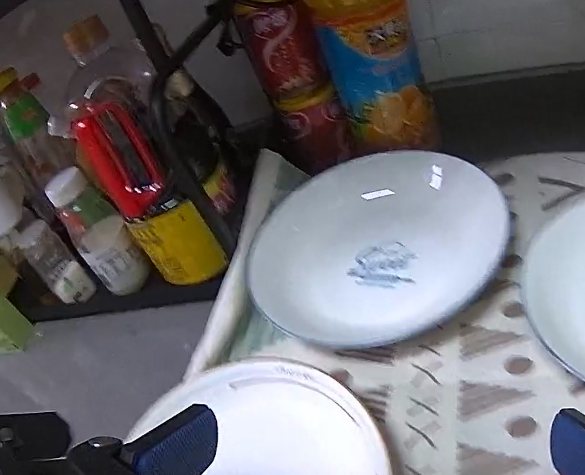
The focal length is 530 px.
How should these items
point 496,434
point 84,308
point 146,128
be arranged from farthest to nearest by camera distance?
point 84,308 > point 146,128 > point 496,434

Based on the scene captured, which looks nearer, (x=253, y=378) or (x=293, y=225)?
(x=253, y=378)

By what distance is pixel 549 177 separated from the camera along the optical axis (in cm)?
39.6

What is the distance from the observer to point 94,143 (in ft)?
1.199

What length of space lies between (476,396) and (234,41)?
0.351 m

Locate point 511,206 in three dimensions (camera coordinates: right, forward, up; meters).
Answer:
(0.173, 0.392, 0.027)

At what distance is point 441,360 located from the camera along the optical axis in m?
0.321

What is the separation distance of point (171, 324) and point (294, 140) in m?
0.203

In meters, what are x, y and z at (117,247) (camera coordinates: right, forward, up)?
(-0.164, 0.474, -0.006)

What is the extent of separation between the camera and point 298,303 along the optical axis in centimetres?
39.4

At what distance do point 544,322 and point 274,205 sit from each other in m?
0.242

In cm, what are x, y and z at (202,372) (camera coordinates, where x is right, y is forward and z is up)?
(-6.7, 37.3, -9.7)

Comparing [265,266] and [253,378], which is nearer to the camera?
[253,378]

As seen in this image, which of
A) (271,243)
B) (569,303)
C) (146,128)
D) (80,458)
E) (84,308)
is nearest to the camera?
(80,458)

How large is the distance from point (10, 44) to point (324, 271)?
0.455m

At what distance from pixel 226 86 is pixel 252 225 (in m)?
0.173

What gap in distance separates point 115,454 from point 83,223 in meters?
0.412

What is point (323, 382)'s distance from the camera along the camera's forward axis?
1.017ft

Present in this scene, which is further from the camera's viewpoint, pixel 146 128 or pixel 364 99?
pixel 364 99

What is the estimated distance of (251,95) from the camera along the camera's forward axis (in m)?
0.524

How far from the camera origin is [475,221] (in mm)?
372

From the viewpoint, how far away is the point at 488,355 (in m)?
0.309

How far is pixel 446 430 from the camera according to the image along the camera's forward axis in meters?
0.283
